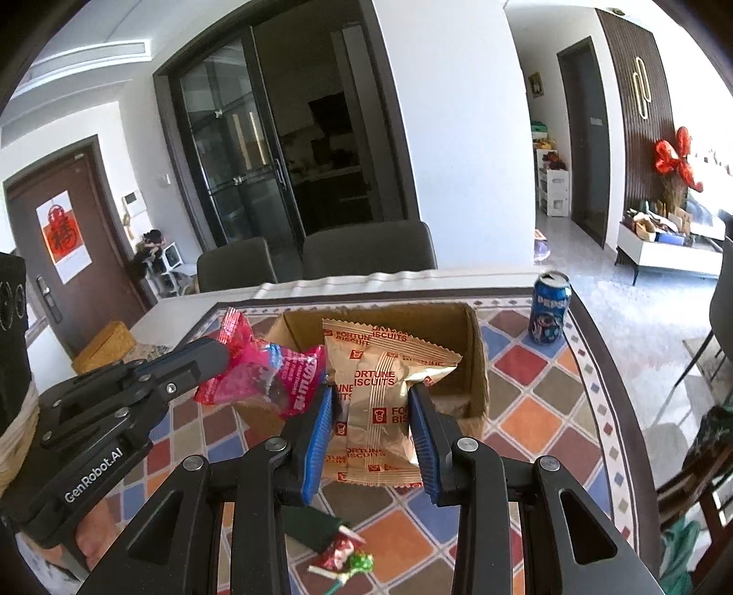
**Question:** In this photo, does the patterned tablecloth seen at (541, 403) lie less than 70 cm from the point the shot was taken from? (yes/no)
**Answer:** Yes.

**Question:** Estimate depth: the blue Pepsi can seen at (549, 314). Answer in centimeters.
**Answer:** It's 36.8 cm away.

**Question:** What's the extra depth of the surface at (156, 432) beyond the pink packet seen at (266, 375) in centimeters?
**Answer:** Around 25.1 cm, I think.

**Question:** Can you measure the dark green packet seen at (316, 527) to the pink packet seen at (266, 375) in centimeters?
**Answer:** I'd say 22.3 cm.

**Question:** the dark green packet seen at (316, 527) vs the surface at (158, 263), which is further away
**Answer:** That would be the surface at (158, 263).

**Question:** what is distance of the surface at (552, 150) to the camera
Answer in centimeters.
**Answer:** Around 252.9 cm.

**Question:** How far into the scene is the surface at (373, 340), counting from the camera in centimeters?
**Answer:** About 13.4 cm from the camera.

